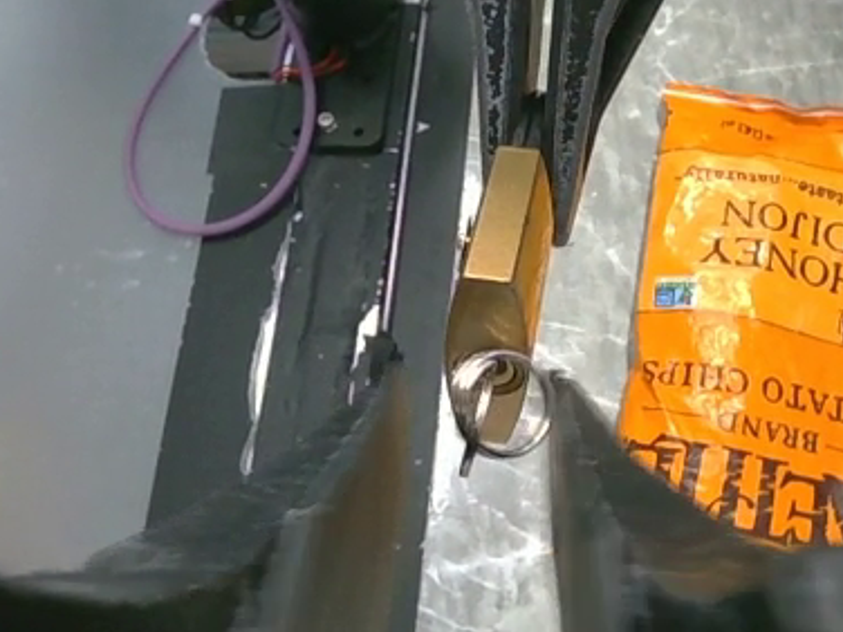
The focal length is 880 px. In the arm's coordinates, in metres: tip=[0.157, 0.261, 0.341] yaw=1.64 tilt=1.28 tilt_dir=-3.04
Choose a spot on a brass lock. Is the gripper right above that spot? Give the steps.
Brass lock: pixel (510, 245)
Spot straight below the gripper: (471, 400)
Error right in the picture ≈ 0.009 m
Error up in the picture ≈ 0.014 m
Picture right, in the arm's axes = (cos(yaw), sin(yaw)) = (cos(1.64), sin(1.64)) = (-0.069, 0.998)
Picture up, in the arm's axes = (-sin(yaw), cos(yaw)) = (-0.998, -0.069)
Move = error right * picture right + error up * picture up = 0.009 * (-0.069, 0.998) + 0.014 * (-0.998, -0.069) = (-0.015, 0.008) m
New position = tip + move = (0.157, 0.261) + (-0.015, 0.008) = (0.142, 0.269) m
Length of the move = sqrt((-0.015)^2 + 0.008^2) = 0.017 m
Lined up (within 0.02 m)? 0.017 < 0.02, so yes
